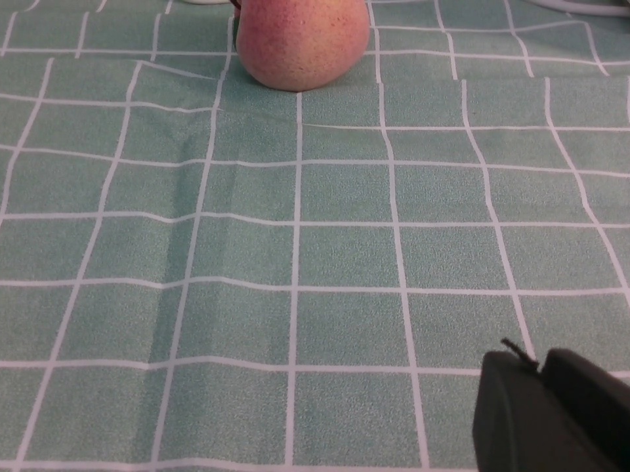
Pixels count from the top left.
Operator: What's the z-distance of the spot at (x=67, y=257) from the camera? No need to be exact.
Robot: Somewhere near 24 centimeters.
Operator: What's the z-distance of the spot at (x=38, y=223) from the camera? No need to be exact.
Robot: Somewhere near 26 centimeters.
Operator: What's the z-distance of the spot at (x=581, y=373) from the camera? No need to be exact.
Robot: Somewhere near 10 centimeters.
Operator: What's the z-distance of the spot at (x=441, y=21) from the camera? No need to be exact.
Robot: Somewhere near 41 centimeters.
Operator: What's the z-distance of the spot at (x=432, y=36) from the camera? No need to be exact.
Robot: Somewhere near 40 centimeters.
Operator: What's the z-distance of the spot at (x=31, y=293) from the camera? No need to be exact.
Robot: Somewhere near 23 centimeters.
